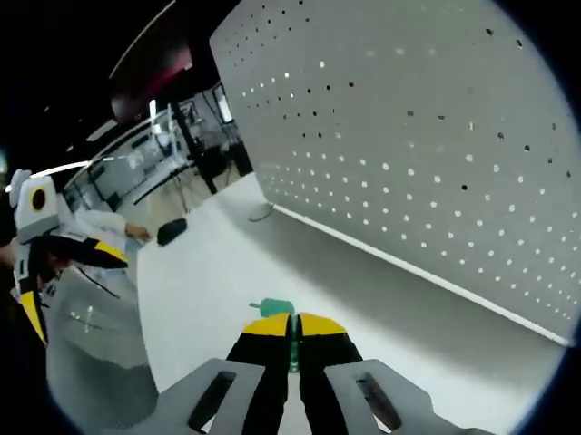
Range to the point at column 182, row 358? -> It's 17.7 cm away.
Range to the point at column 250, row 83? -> It's 21.6 cm away.
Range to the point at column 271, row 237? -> It's 33.0 cm away.
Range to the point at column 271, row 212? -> It's 39.4 cm away.
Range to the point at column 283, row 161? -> It's 28.1 cm away.
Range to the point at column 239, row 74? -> It's 21.6 cm away.
